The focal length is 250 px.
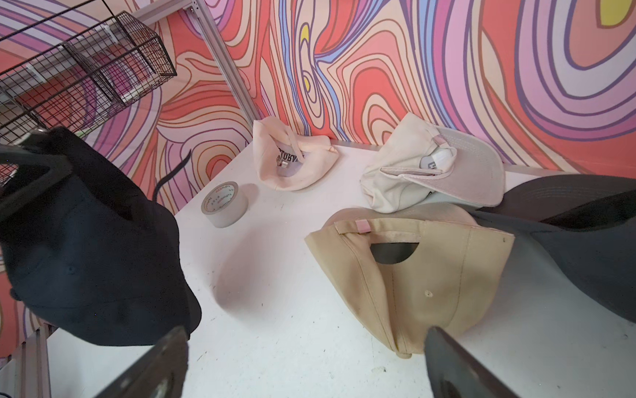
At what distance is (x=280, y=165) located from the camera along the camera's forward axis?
0.599 m

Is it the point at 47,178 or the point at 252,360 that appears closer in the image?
the point at 47,178

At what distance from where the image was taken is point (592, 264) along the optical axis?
0.692 ft

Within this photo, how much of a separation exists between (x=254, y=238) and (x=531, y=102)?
50.6cm

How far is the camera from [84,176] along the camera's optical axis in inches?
9.27

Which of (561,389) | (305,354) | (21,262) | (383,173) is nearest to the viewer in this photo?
(21,262)

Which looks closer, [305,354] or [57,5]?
[305,354]

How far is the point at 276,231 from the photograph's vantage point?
490mm

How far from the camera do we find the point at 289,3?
1.645 feet

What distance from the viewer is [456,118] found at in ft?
1.478

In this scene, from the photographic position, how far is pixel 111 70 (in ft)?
1.667

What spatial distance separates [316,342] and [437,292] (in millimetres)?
167

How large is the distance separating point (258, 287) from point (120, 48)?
22.27 inches

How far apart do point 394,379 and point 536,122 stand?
39.7 centimetres

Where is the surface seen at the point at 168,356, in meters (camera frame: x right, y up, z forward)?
(-0.049, -0.048, 0.079)

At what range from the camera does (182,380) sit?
0.290 feet

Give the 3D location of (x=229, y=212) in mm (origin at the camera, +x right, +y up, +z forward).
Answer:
(-195, -27, 532)

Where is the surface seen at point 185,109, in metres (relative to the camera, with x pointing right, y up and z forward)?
(-0.369, 0.231, 0.670)

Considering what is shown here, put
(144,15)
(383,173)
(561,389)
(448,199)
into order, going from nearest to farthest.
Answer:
(561,389) → (383,173) → (448,199) → (144,15)

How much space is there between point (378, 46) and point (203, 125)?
521mm

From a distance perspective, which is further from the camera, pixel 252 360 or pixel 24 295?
pixel 252 360

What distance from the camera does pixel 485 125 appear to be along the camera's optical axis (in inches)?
16.93

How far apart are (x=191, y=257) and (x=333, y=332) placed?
35.7cm
